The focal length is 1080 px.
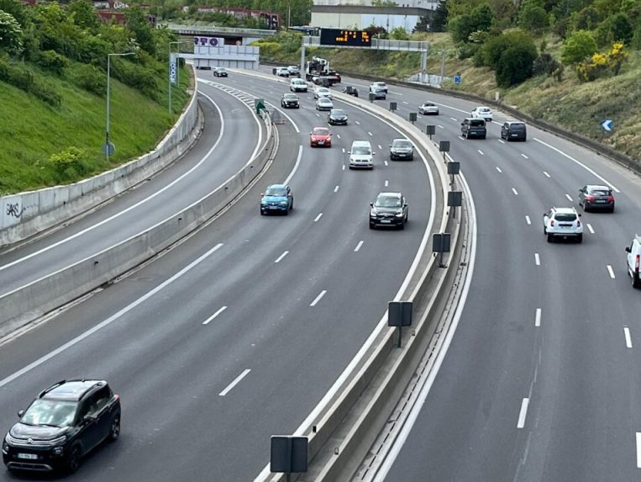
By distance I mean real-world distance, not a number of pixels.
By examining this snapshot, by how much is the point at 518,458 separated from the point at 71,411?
971 cm

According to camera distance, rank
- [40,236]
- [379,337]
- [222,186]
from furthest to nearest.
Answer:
[222,186]
[40,236]
[379,337]

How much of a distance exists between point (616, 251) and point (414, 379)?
20.3 m

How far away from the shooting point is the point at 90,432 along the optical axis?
76.2 feet

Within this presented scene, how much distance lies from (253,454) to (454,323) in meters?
13.1

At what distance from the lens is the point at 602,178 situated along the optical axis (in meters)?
66.5

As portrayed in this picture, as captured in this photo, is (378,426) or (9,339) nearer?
(378,426)

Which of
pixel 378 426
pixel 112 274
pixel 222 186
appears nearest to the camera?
pixel 378 426

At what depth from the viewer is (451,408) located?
26844 mm

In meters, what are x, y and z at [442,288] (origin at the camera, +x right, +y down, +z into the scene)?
(4.29, 1.69, 37.76)

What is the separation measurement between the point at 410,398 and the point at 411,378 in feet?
5.24

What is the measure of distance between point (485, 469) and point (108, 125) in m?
53.9

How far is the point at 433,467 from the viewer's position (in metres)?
22.9

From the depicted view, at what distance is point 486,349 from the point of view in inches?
1263

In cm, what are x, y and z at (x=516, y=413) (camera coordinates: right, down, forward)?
(483, 425, 2646)

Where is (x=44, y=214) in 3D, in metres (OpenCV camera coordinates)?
(-13.54, -1.32, 53.25)

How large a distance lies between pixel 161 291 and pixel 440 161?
34.7 meters

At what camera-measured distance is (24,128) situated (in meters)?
67.3

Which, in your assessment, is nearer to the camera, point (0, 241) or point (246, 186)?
point (0, 241)

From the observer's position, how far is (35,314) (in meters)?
35.8

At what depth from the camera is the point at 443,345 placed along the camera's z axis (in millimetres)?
32592

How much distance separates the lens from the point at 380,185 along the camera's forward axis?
6503 centimetres

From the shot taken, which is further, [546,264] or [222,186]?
[222,186]
